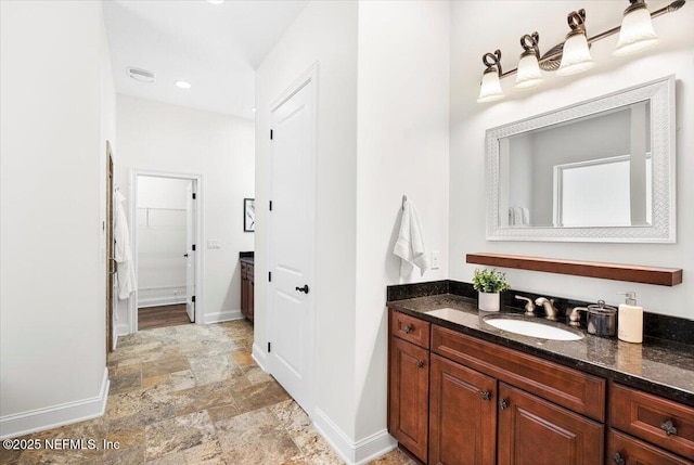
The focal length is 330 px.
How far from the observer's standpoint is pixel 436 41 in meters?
2.27

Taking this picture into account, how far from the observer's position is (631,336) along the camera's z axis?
1.34 meters

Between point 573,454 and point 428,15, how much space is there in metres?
2.48

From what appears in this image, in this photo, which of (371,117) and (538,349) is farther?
(371,117)

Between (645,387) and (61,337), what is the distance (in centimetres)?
314

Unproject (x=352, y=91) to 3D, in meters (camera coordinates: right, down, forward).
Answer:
(0.03, -0.81, 1.93)

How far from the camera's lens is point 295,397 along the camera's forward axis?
2619 millimetres

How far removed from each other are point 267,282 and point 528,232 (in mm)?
2220

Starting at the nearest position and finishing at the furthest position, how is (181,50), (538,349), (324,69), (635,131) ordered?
(538,349), (635,131), (324,69), (181,50)

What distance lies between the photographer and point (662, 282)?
1314 millimetres

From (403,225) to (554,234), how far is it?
2.63 ft

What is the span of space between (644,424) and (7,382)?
332 centimetres

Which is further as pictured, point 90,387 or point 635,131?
point 90,387

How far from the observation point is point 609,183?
158cm

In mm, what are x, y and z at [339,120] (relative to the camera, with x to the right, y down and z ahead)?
(-43, -685, 2049)

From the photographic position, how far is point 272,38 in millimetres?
2928

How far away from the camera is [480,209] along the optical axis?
2170 millimetres

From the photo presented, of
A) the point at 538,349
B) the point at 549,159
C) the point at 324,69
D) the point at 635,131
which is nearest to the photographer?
the point at 538,349

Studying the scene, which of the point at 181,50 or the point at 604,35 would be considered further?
the point at 181,50

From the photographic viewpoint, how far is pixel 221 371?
317 centimetres

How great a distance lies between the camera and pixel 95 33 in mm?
2406

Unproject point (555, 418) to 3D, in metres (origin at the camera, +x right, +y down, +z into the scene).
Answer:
(0.77, 0.69, 1.24)

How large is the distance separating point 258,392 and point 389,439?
122 cm
